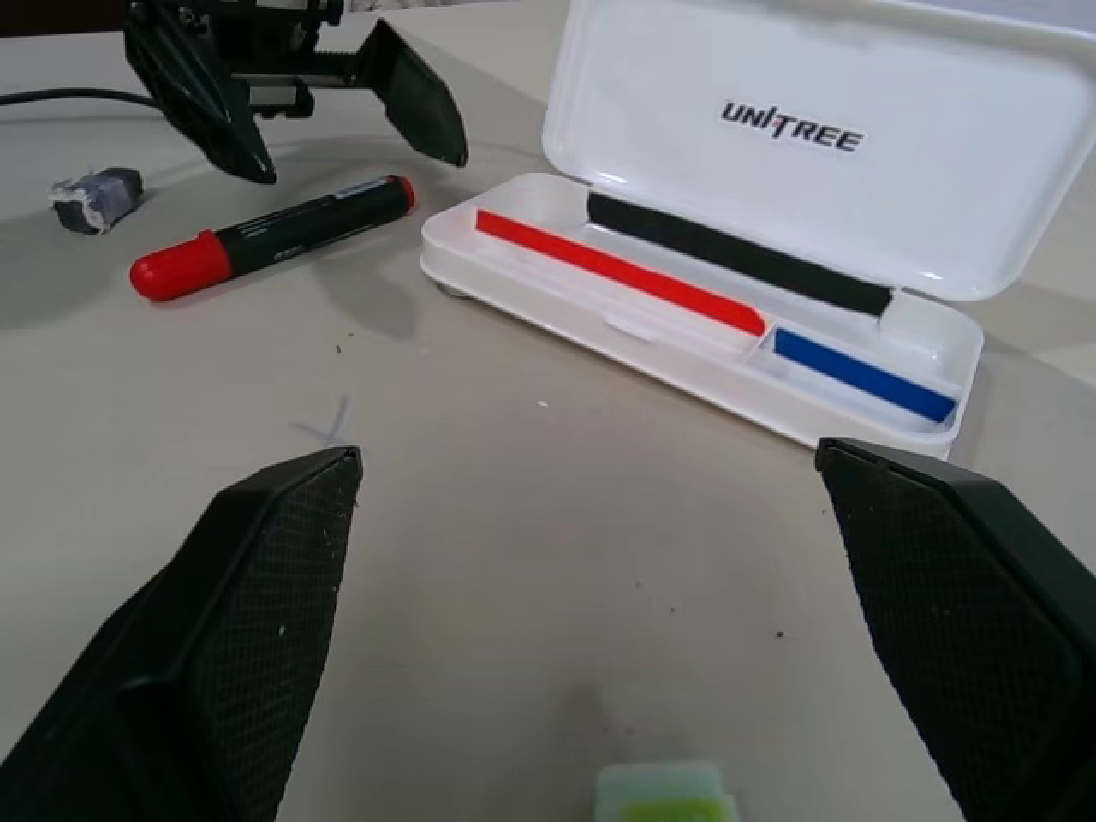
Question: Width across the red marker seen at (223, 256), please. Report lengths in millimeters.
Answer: It's about 19mm across.

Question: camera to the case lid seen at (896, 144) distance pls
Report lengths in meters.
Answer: That's 0.244m.

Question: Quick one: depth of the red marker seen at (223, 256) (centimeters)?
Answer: Roughly 26.3cm.

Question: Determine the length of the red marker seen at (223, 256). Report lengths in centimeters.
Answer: 12.8cm.

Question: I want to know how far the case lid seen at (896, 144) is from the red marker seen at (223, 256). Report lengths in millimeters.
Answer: Close to 257mm.

